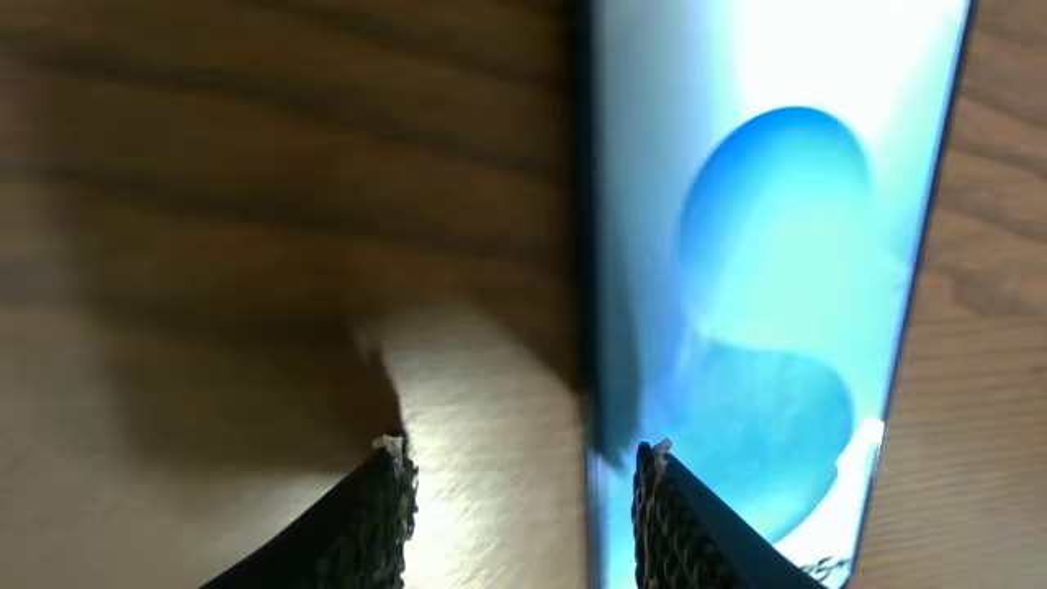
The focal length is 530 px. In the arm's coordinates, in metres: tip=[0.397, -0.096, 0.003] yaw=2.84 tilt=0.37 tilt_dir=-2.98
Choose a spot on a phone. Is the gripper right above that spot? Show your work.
Phone: pixel (769, 103)
Where the gripper would land: (504, 448)
Error right in the image ≈ 0.045 m
Error up in the image ≈ 0.065 m
Image right, in the arm's axes = (cos(yaw), sin(yaw)) = (cos(2.84), sin(2.84)) = (-0.955, 0.297)
Image up, in the arm's axes = (-sin(yaw), cos(yaw)) = (-0.297, -0.955)
Move = error right × image right + error up × image up = 0.045 × (-0.955, 0.297) + 0.065 × (-0.297, -0.955) = (-0.062, -0.049) m
Goal = tip + move = (0.397, -0.096) + (-0.062, -0.049) = (0.335, -0.145) m
Length of the move = √((-0.062)² + (-0.049)²) = 0.079 m
Lined up (within 0.02 m)? 0.079 ≥ 0.02, so no
